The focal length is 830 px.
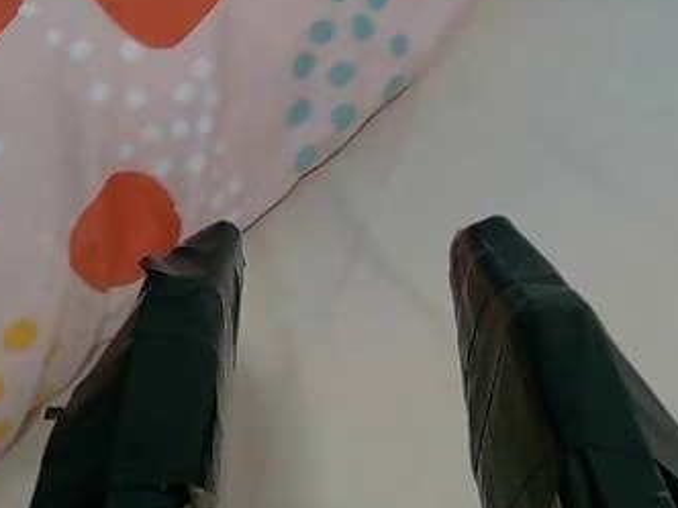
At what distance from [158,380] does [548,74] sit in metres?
0.40

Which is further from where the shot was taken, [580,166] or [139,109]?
[580,166]

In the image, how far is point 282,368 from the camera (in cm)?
37.3

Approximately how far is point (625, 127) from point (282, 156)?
0.17 m

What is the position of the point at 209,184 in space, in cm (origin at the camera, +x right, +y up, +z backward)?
(-5.7, 3.1, -36.0)

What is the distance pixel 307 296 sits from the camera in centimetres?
38.9

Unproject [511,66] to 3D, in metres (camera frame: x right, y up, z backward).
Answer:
(0.092, 0.101, -0.443)

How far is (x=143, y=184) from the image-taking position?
341 millimetres

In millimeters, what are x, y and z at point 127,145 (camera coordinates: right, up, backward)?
(-88, 45, -334)

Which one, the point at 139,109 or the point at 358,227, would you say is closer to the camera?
the point at 139,109

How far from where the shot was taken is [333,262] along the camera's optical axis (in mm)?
397

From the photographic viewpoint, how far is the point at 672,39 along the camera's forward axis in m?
0.44

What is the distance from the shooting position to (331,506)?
1.130ft

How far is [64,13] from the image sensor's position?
0.33 metres

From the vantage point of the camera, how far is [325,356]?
374 millimetres

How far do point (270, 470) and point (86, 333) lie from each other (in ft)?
0.31

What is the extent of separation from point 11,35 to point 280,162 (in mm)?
134

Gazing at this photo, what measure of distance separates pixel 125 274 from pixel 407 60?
176 mm

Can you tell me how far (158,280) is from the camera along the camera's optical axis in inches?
3.20

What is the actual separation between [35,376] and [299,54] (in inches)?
7.15
